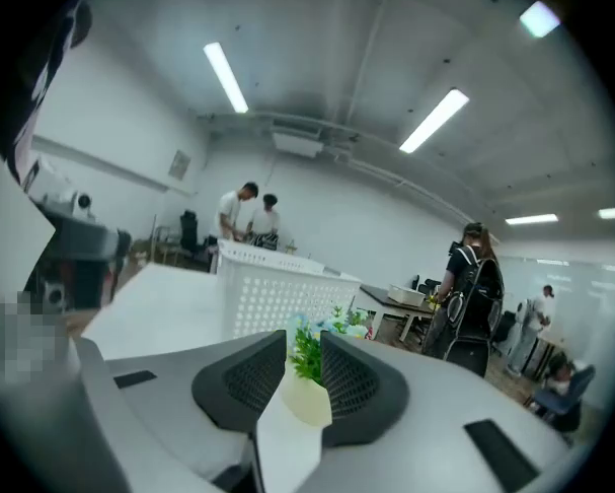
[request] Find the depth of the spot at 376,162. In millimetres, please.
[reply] 2766 millimetres
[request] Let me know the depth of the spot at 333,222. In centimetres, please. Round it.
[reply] 308 centimetres
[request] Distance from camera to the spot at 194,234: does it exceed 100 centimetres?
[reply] yes
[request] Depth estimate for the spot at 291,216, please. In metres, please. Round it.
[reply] 3.08 metres
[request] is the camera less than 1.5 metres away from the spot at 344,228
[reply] no
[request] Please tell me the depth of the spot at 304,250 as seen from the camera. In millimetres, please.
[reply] 3102 millimetres
